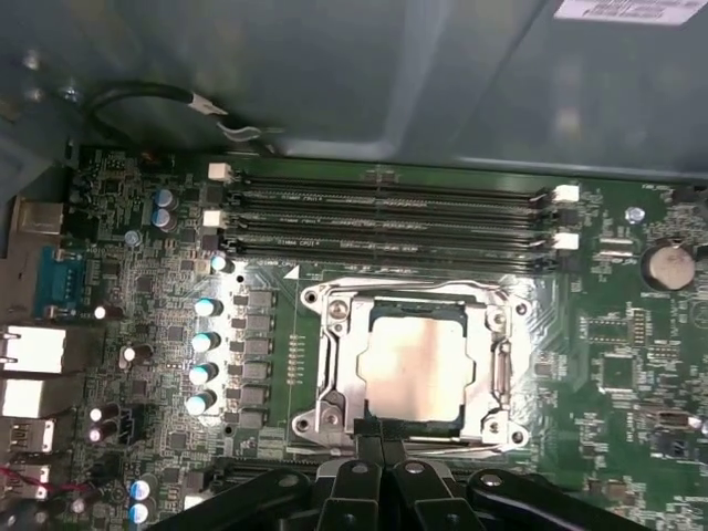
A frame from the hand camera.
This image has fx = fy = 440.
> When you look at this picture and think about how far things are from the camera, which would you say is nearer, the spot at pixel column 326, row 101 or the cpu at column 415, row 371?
spot at pixel column 326, row 101
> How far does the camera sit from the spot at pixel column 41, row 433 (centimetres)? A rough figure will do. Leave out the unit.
18
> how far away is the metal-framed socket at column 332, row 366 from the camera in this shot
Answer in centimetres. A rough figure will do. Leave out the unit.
19
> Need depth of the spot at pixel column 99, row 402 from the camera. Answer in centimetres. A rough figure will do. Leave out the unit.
19
